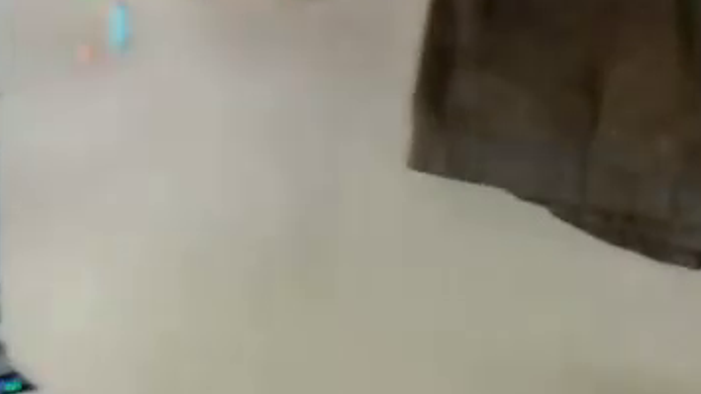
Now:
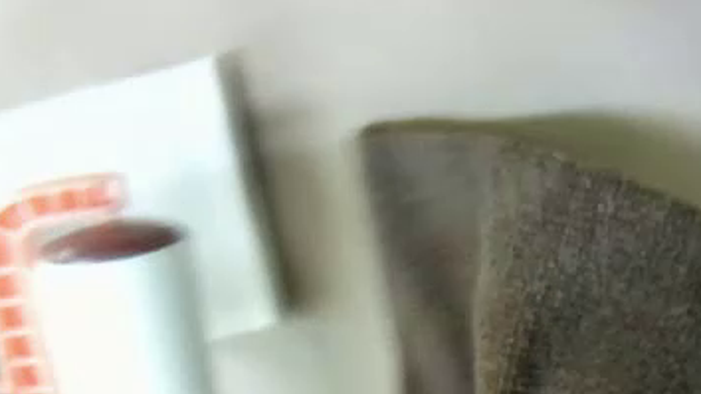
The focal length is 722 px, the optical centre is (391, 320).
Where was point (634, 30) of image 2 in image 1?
out of view
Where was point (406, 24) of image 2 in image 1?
out of view
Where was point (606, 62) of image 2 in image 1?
out of view
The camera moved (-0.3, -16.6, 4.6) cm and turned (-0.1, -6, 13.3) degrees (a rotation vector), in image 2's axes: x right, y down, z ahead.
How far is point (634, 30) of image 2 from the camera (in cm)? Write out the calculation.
Same point in image 1: out of view, so can't triangulate
Depth by eye ≈ 15.6 cm
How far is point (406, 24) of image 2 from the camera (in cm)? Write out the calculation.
Same point in image 1: out of view, so can't triangulate
Depth by eye ≈ 19.9 cm
